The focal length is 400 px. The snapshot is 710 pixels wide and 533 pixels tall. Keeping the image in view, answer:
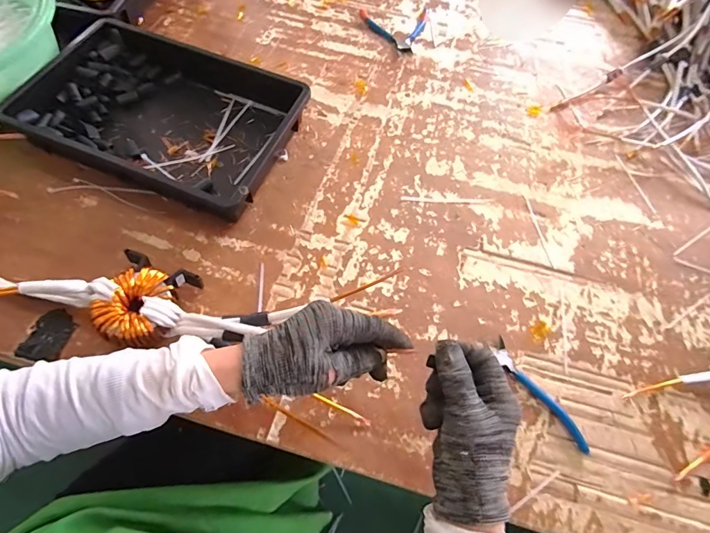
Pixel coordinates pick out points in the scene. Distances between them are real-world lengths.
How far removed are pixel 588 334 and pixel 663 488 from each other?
0.570 ft

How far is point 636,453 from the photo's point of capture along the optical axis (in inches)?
18.07

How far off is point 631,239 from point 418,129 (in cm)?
35.1

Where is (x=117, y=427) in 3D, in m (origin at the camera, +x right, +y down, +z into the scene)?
(-0.195, 0.132, 0.325)

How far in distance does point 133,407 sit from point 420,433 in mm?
291

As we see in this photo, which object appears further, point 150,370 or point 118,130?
point 118,130

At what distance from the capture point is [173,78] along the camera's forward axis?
2.114 ft

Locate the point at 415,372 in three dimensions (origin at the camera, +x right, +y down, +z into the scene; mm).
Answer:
(70, 124, 475)

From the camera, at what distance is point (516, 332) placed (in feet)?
1.680

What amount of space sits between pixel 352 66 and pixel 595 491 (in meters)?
0.705

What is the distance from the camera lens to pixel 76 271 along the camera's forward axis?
485mm

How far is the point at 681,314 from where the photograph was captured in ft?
1.777

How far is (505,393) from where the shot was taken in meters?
0.327

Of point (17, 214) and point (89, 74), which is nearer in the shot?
point (17, 214)

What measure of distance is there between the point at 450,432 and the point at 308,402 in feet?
0.638

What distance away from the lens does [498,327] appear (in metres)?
0.514

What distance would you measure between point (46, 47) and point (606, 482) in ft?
2.920

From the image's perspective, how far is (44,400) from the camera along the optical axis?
30.2 cm

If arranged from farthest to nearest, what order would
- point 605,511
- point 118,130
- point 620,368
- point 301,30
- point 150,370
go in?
point 301,30 → point 118,130 → point 620,368 → point 605,511 → point 150,370

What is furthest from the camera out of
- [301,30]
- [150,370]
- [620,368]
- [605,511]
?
[301,30]

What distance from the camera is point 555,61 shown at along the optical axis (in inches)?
29.93

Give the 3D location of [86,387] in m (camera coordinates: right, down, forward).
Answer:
(-0.212, 0.095, 0.311)
